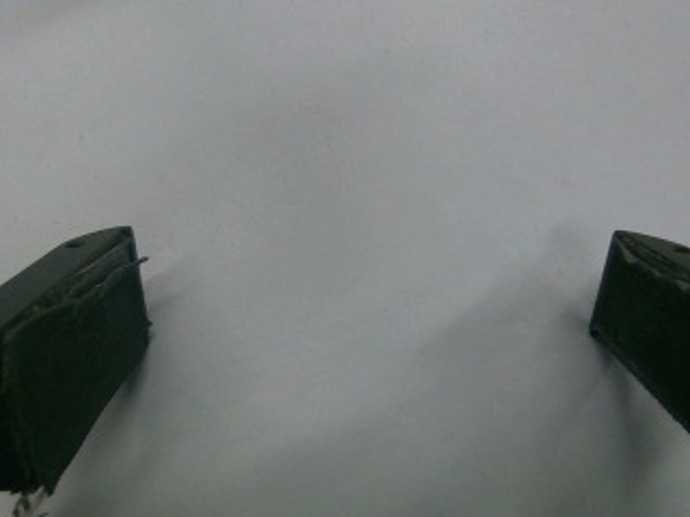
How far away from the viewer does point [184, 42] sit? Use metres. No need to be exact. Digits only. 0.13
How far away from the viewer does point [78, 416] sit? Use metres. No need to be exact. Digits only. 0.07
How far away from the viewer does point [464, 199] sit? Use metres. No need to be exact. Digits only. 0.11
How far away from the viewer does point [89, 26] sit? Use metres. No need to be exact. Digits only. 0.13
